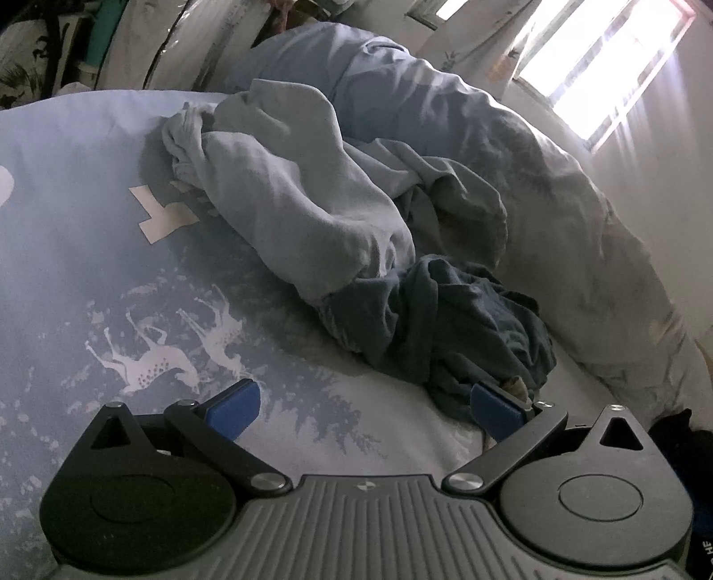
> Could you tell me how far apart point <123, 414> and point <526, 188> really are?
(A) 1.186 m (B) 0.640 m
B
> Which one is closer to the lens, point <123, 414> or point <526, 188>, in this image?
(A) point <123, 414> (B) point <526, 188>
A
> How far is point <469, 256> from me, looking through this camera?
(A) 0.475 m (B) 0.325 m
A
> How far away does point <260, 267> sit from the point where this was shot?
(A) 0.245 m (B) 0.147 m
A
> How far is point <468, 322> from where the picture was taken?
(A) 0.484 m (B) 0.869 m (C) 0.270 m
C
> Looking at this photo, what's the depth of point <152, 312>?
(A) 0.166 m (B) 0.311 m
A
